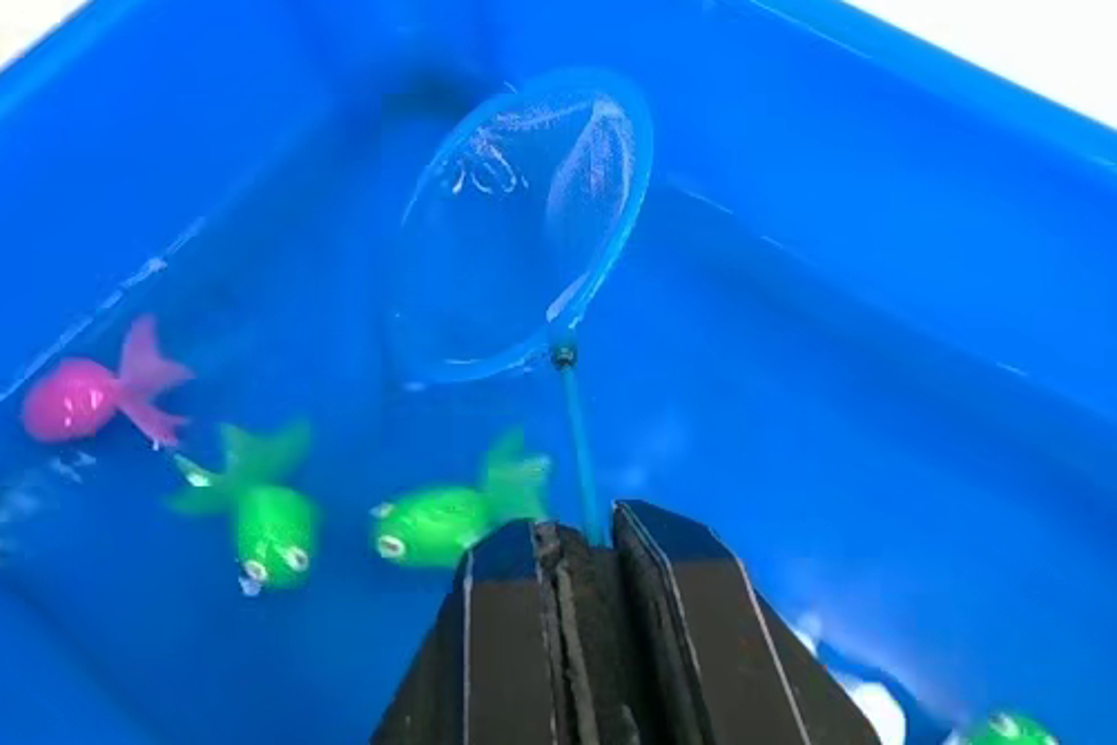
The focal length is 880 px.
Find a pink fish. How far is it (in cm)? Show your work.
Position in the image: (70, 402)
Edges: (42, 377), (182, 382)
Size in pixels = sqrt((182 - 42)**2 + (382 - 377)**2) = 140 px
Actual size ~ 3.2 cm
Depth = focal length * actual size / size in pixels = 880 * 3.2 / 140 = 20.1 cm
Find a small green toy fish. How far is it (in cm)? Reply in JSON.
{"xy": [273, 518], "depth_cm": 17.7}
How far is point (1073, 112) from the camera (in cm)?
14.1
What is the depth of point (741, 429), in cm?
17.9
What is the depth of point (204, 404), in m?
0.197
